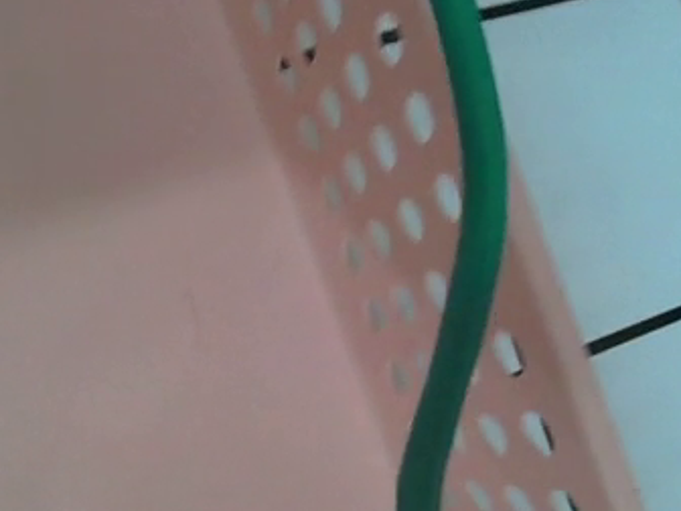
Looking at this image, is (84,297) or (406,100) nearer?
(406,100)

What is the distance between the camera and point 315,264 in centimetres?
20.4

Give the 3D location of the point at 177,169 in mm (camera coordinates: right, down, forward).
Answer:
(-40, -21, 199)

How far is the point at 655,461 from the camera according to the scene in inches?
9.15

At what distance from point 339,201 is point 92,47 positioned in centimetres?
7.1

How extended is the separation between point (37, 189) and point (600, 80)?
6.76 inches

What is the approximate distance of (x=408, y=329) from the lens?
181mm

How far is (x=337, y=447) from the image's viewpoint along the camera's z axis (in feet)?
0.64

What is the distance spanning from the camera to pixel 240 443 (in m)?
0.19

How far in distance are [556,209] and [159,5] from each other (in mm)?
126

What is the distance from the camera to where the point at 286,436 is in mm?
193

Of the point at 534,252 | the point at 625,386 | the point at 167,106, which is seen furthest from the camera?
the point at 625,386

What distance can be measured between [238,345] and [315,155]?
1.93 inches

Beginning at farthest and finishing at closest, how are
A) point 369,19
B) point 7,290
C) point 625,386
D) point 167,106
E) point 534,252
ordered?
1. point 625,386
2. point 167,106
3. point 7,290
4. point 369,19
5. point 534,252

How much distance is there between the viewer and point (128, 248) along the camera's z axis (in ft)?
0.63

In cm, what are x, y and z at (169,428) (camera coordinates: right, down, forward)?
(-4.1, 4.1, 18.5)

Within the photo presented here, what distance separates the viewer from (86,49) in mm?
197

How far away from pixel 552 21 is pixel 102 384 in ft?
0.57

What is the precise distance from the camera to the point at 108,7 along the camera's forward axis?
0.659 feet

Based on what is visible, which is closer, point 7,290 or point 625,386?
point 7,290

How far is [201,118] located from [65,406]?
78 millimetres

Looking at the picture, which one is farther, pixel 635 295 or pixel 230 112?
pixel 635 295

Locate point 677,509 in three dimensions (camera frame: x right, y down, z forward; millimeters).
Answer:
(100, 75, 231)
